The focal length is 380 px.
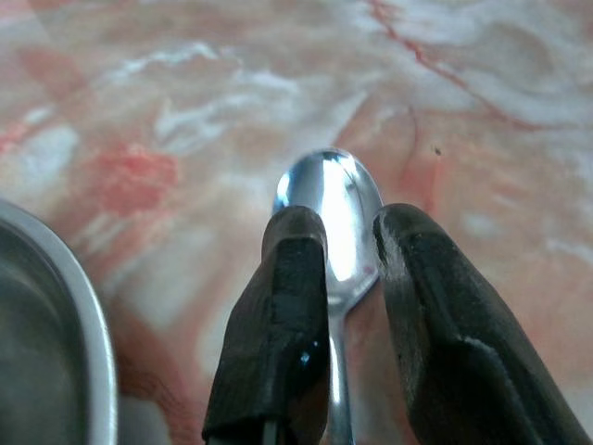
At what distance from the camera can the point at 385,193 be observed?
156 millimetres

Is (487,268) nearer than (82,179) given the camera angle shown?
Yes

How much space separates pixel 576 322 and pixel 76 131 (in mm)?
235

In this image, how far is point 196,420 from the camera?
10.7cm

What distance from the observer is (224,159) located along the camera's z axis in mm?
175

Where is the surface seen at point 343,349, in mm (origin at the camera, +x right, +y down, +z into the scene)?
(15, 41, 113)

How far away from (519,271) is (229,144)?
136 mm

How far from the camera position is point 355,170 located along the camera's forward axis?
141 millimetres

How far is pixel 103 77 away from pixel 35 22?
0.107 meters

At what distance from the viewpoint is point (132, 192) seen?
0.165 meters

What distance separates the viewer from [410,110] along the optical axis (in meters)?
0.191

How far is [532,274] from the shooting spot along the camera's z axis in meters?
0.131

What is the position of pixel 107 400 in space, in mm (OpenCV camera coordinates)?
(-42, 41, 82)

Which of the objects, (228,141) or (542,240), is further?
(228,141)

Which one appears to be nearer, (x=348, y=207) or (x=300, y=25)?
(x=348, y=207)

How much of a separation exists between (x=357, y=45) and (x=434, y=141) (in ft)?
0.311

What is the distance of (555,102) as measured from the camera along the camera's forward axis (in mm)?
190
